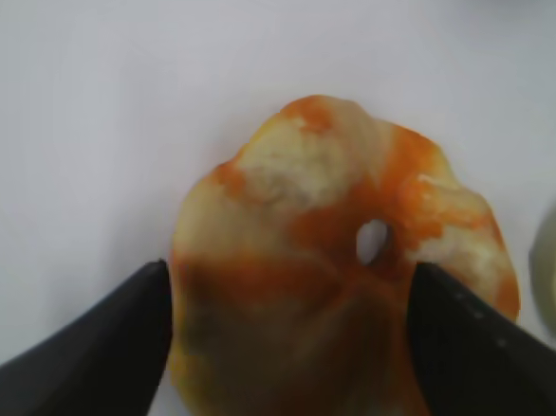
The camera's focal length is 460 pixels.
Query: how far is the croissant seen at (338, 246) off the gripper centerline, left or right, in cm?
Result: Right 1.3 cm.
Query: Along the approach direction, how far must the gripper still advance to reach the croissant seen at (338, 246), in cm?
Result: 0.9 cm.
